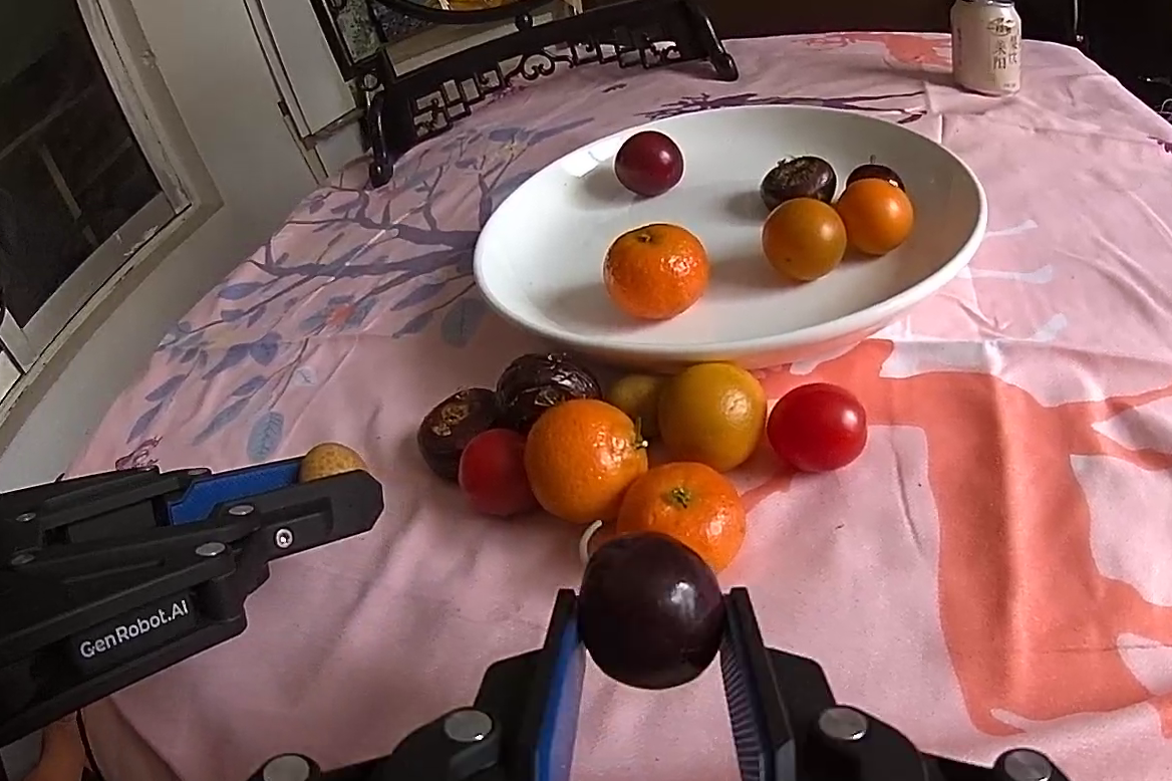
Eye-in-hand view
Q: Give your best guess for how wide the dark plum near (651,610) is. In m, please.
A: 0.03 m
Q: depth of the dark plum near (651,610)
In m, please.
A: 0.10 m
Q: What is the depth value of the white bowl (m)?
A: 0.32 m
